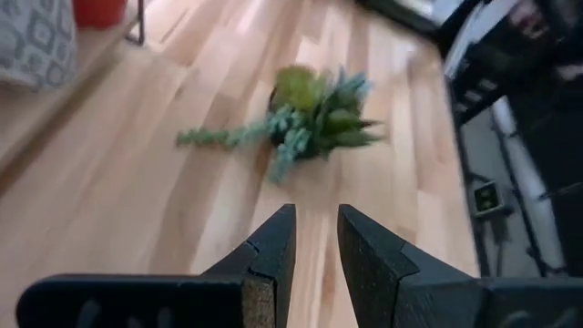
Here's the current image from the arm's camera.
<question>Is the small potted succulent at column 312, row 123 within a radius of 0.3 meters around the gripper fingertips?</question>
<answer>yes</answer>
